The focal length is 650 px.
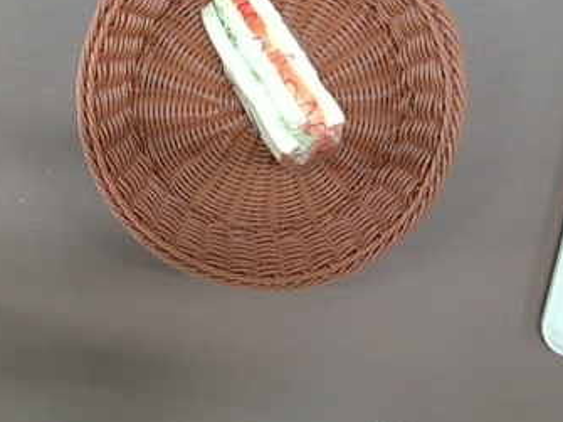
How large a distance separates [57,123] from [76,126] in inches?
0.63

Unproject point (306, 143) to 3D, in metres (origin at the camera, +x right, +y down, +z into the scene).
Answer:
(0.016, -0.044, 0.429)

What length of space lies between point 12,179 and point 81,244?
0.083 metres

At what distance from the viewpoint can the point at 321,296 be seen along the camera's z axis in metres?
0.600

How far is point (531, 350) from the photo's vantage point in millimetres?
624

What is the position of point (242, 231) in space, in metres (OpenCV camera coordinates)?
(-0.034, 0.018, 0.563)

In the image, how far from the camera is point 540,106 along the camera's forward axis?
560 millimetres

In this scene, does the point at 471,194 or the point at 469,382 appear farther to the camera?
the point at 469,382

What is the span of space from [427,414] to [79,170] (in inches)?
15.82

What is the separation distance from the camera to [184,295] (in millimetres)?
594

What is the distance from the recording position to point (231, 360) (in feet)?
2.016

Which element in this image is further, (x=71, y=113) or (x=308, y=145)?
(x=71, y=113)

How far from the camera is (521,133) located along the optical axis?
566 mm

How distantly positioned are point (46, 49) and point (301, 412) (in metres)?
0.407

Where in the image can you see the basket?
[162, 168]

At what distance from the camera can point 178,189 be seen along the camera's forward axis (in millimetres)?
550

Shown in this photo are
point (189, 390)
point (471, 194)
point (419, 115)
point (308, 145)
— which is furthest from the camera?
point (189, 390)

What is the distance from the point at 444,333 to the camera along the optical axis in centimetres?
61.5
